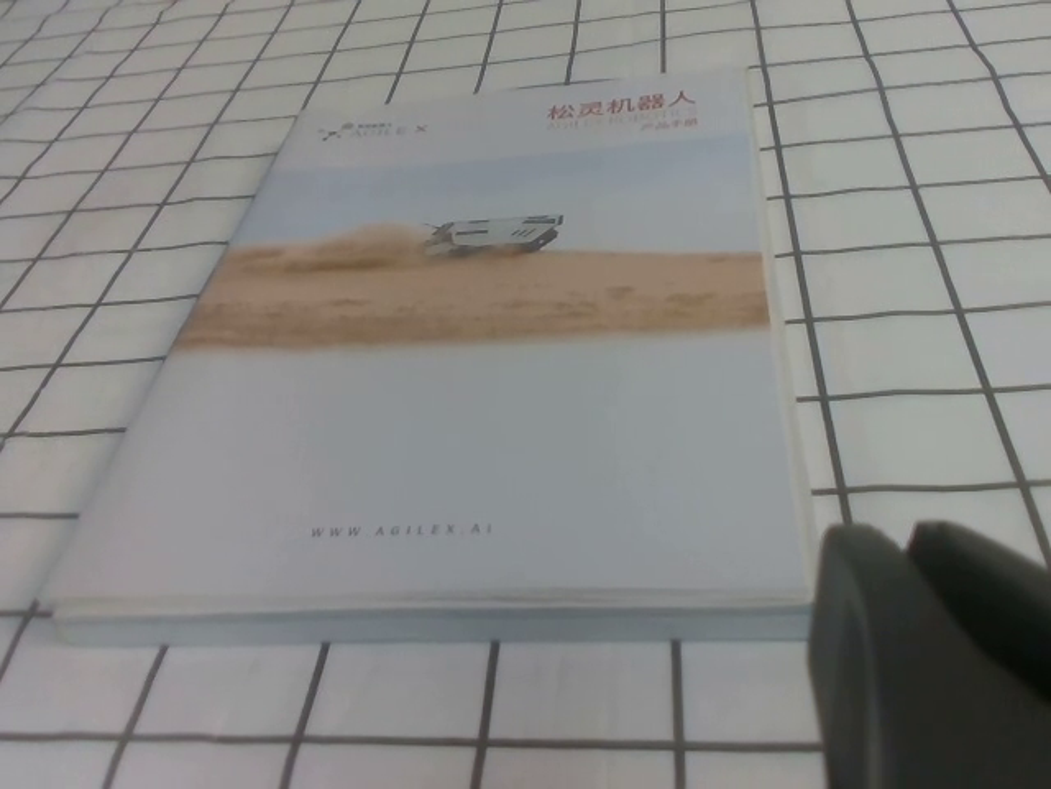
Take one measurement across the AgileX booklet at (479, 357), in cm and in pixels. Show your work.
True span: about 22.3 cm
Edges: (167, 361), (781, 354)
Apparent span = sqrt((781 - 167)^2 + (361 - 354)^2) = 614 px
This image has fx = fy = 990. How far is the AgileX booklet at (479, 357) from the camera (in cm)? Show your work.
Depth = focal length * true span / apparent span = 990 * 22.3 / 614 = 36.0 cm
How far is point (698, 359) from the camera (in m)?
0.33
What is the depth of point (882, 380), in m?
0.32
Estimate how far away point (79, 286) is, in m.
0.46
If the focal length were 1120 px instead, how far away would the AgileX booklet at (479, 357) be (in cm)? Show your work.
Depth = focal length * true span / apparent span = 1120 * 22.3 / 614 = 40.7 cm
